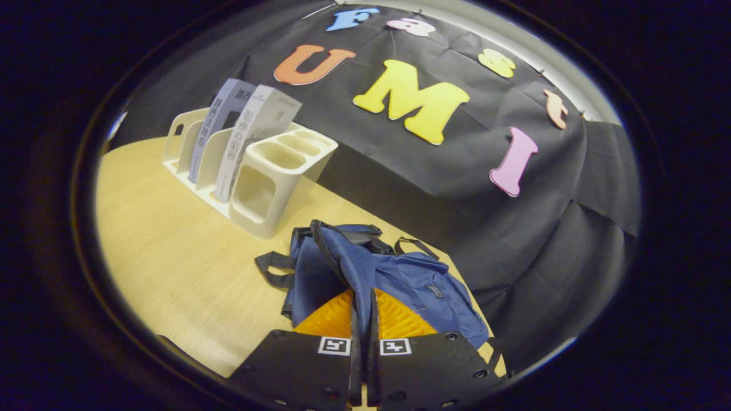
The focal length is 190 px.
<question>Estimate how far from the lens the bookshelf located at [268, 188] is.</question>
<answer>The depth is 273 mm.</answer>
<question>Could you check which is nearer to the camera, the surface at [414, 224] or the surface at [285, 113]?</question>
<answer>The surface at [285, 113], by the look of it.</answer>
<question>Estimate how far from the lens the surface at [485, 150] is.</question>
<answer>515 mm, roughly.</answer>
